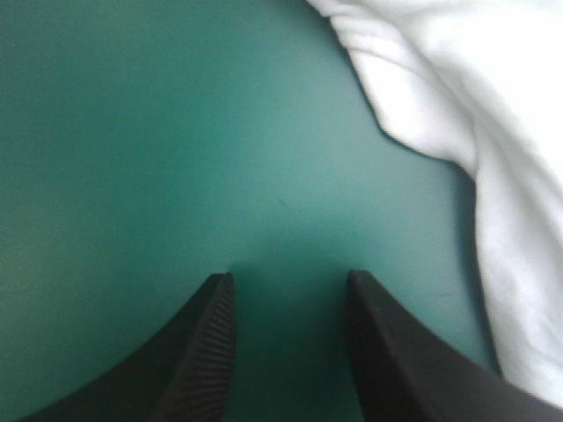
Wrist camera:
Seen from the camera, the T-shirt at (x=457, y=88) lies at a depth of 113 millimeters.
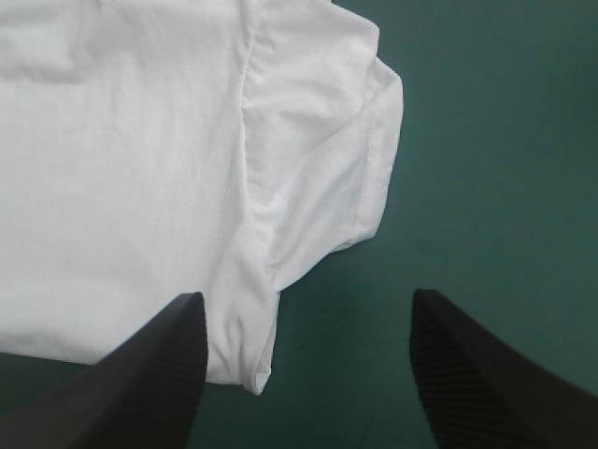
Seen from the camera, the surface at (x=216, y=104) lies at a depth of 310 millimeters.
